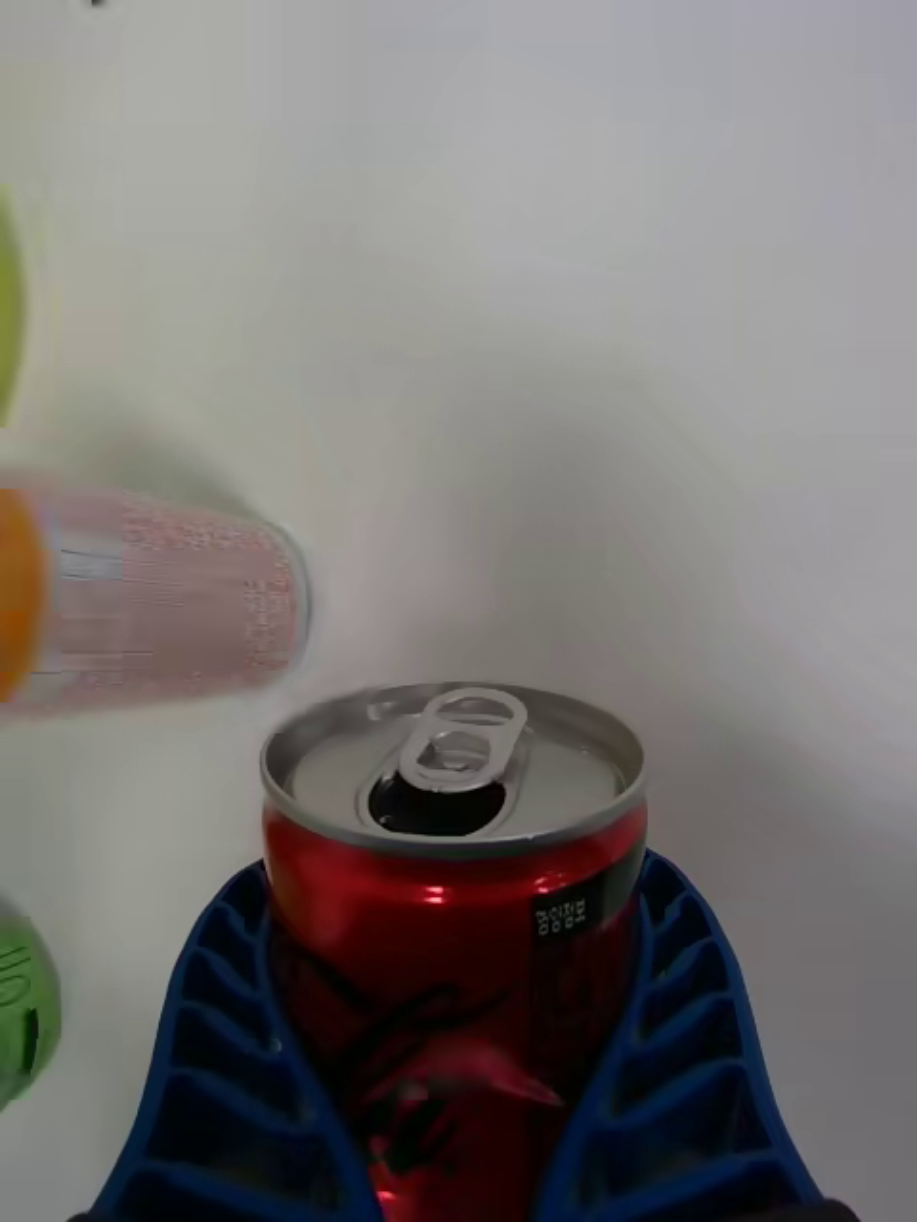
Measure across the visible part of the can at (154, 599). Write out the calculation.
True size ≈ 4.5 cm
Endpoints: (154, 499), (154, 699)
Size in pixels = 699 − 499 = 200 px
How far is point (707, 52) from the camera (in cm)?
17.9
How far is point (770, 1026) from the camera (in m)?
0.167
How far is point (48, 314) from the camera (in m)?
0.259
